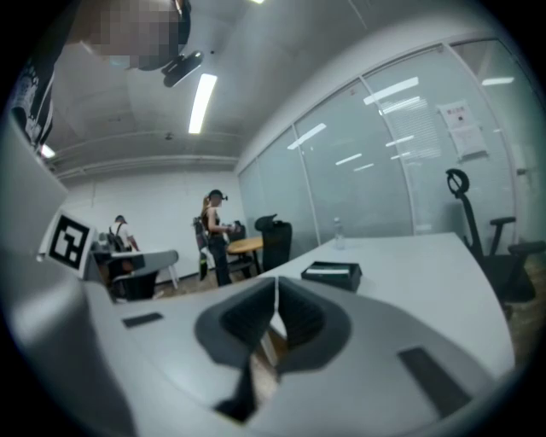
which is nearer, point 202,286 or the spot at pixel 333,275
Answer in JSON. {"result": "spot at pixel 333,275"}
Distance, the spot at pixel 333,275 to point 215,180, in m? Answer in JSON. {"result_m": 3.59}
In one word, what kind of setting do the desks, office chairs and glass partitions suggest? Office
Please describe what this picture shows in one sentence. A wide-angle view past a dark gripper shows a white table with a dark box and a clear bottle on it, in a room with frosted glass panels, office chairs and several people.
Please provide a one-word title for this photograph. Workspace
